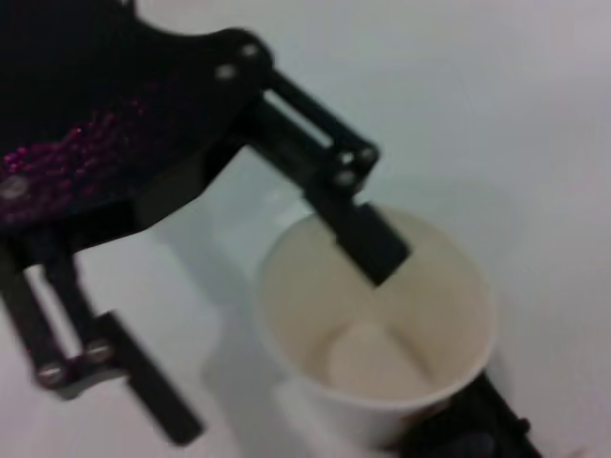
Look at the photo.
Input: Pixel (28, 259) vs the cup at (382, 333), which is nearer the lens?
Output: Pixel (28, 259)
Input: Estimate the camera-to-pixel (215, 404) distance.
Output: Around 25.2 cm
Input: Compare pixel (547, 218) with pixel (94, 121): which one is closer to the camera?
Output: Pixel (94, 121)
